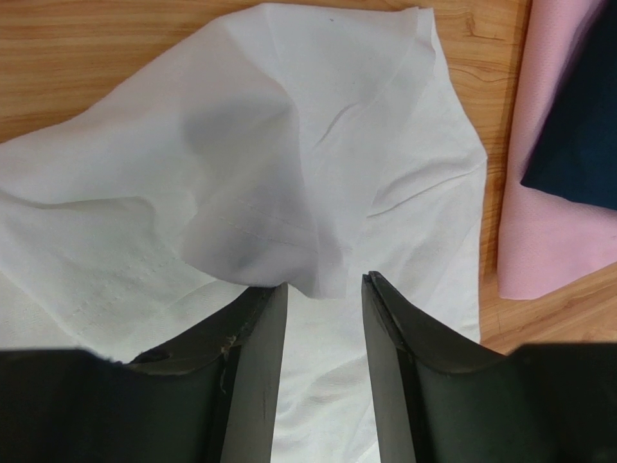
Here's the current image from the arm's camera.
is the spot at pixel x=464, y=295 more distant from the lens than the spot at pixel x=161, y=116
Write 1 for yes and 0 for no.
1
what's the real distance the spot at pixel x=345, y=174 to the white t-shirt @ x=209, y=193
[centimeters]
5.3
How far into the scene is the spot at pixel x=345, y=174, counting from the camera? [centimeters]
15.5
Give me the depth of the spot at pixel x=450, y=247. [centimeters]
20.3
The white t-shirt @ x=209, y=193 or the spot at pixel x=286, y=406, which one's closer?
white t-shirt @ x=209, y=193
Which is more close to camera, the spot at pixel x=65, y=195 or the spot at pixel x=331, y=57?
spot at pixel x=65, y=195
